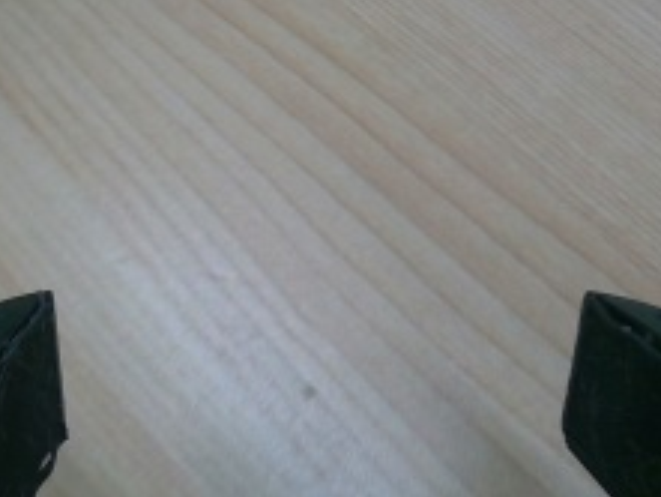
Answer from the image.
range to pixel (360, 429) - 0.127 m
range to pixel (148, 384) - 0.129 m
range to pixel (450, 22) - 0.190 m
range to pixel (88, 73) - 0.176 m
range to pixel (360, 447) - 0.125 m
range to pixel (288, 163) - 0.161 m
